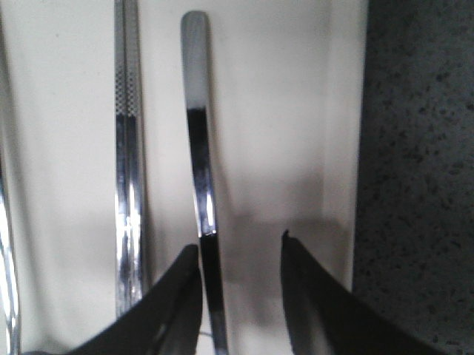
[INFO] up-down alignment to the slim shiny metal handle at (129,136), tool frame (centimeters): 3.5 up
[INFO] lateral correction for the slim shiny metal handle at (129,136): left
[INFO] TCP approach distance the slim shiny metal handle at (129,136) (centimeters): 3.0
